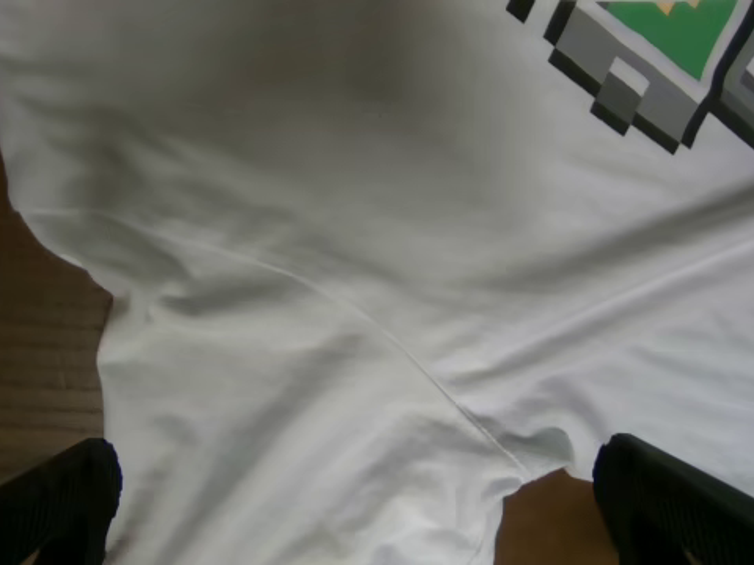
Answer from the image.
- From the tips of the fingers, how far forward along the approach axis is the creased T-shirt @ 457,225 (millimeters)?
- 113 mm
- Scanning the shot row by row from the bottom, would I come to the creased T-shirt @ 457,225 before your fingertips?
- No
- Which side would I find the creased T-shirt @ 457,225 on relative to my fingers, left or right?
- Right
